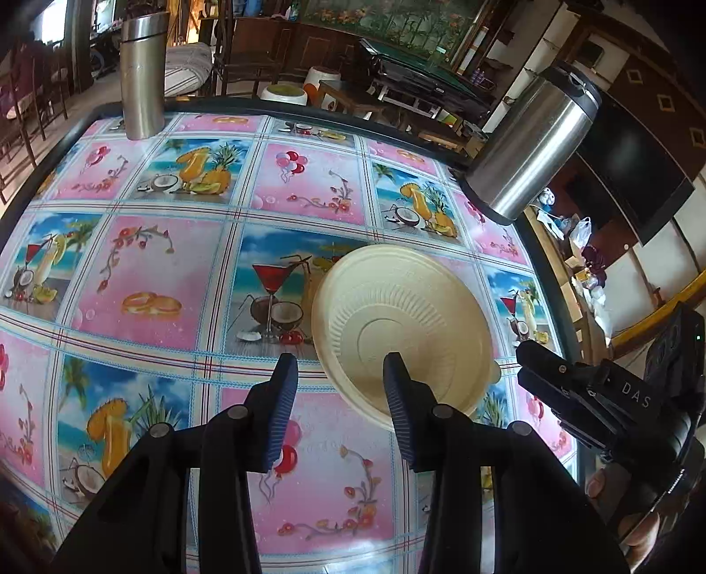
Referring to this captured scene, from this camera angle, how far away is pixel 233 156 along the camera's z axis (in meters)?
0.285

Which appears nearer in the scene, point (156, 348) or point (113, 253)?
point (156, 348)

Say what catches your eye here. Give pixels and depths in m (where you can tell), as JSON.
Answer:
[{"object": "colourful tablecloth", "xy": [155, 287], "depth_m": 0.185}, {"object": "tall steel flask", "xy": [144, 75]}, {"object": "wider steel jug", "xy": [530, 141], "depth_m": 0.283}, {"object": "cream ribbed disposable bowl", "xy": [411, 318], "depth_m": 0.241}]

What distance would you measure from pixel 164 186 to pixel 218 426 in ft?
0.899

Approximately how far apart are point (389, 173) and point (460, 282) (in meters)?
0.208

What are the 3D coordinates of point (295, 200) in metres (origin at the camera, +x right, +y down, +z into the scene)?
(-0.046, -0.094, 0.275)

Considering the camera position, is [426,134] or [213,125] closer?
[213,125]

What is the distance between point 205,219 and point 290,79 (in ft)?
9.110

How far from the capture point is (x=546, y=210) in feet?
5.381

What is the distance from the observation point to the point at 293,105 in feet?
1.260

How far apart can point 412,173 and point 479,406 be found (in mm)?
329

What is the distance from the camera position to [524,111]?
10.44 inches

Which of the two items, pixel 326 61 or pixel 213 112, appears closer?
pixel 213 112

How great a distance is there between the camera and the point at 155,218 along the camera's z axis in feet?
0.704

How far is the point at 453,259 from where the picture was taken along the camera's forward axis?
30.6 centimetres

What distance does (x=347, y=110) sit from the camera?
129.4 centimetres

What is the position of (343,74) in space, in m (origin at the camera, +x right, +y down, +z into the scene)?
(0.034, -1.857, 1.820)

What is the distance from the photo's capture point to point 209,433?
6.4 centimetres
